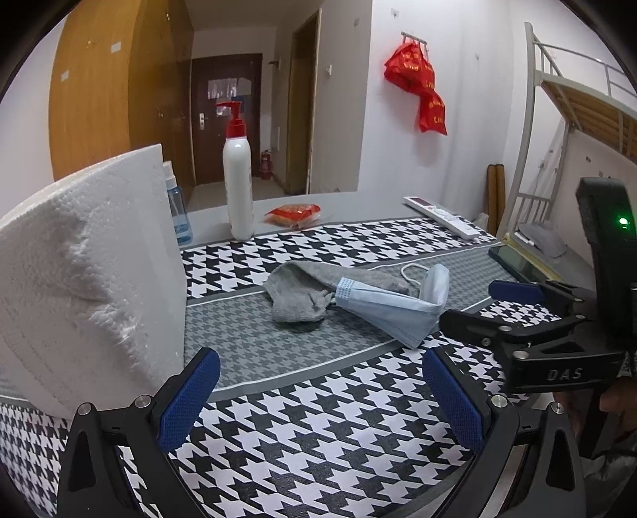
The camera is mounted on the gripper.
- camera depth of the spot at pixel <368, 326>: 8.8 inches.
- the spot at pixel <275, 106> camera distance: 107.6 inches.
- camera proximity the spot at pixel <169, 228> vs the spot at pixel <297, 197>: The spot at pixel <169, 228>.
